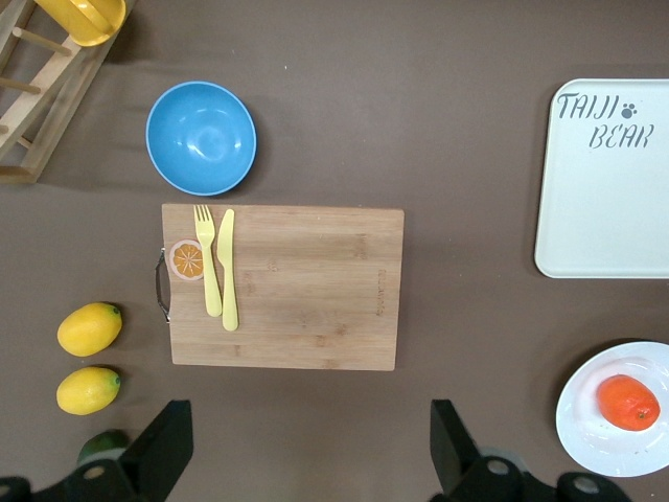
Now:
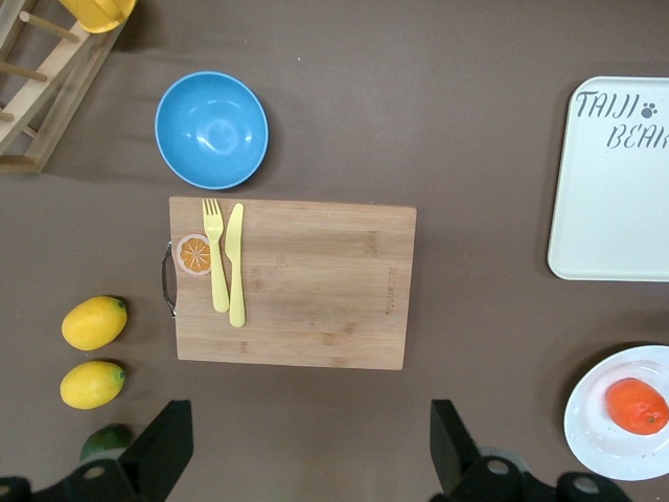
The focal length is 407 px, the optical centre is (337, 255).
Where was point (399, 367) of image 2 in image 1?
[391, 368]
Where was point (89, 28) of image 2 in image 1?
[80, 42]
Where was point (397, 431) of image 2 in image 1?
[391, 432]
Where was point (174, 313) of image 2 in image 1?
[168, 318]
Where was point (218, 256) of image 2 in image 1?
[211, 261]
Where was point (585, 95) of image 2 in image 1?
[566, 97]
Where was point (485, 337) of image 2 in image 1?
[476, 336]
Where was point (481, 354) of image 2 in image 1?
[472, 353]
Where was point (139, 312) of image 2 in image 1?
[134, 317]
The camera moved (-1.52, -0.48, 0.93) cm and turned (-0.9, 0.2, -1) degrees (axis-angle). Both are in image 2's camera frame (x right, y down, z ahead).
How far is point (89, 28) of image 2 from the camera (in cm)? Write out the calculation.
Match in image 1: (80, 42)
Lens distortion: small
Corrected for the turn = (80, 42) rotated by (0.9, -0.2, 1) degrees = (80, 29)
Shift in x = 80 - 89 = -9 px, too small to triangulate
Depth by eye: about 44.1 cm
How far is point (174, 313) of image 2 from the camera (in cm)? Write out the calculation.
Match in image 1: (168, 318)
Lens distortion: small
Corrected for the turn = (168, 318) rotated by (0.9, -0.2, 1) degrees = (166, 309)
Shift in x = 166 - 174 = -8 px, too small to triangulate
Depth by eye: about 57.6 cm
